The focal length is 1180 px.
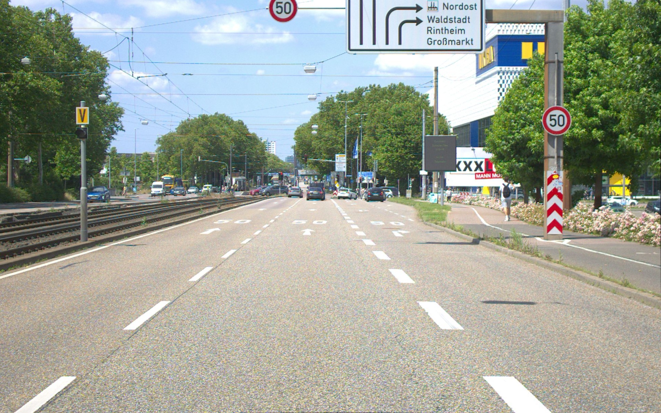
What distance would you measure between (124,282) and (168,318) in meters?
4.79

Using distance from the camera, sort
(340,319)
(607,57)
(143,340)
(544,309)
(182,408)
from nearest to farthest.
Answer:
(182,408) < (143,340) < (340,319) < (544,309) < (607,57)

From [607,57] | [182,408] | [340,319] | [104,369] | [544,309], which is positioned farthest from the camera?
[607,57]

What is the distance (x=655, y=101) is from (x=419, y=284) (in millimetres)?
11879

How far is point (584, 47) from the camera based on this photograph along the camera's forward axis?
38668mm

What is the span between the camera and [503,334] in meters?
12.5

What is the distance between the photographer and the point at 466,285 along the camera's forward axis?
18.7m

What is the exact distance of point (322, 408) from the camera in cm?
832

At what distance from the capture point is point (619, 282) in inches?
720

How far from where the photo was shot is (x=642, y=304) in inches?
646

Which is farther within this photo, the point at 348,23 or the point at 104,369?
the point at 348,23

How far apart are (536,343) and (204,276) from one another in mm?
8277

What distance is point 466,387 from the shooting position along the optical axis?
9179 mm

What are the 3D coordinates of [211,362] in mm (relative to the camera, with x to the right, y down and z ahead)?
(-1035, 1406, 10444)

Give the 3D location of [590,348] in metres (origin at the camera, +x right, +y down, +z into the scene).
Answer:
(2.56, 1.42, 11.51)

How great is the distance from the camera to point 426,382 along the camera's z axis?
31.3 ft

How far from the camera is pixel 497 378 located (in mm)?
9658

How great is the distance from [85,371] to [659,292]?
382 inches

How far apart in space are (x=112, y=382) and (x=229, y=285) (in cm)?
859

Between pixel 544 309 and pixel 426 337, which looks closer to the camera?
pixel 426 337

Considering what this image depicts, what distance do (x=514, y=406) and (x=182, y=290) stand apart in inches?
369

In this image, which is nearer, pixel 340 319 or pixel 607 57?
pixel 340 319

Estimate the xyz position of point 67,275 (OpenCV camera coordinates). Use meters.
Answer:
(-4.31, 1.20, 19.49)
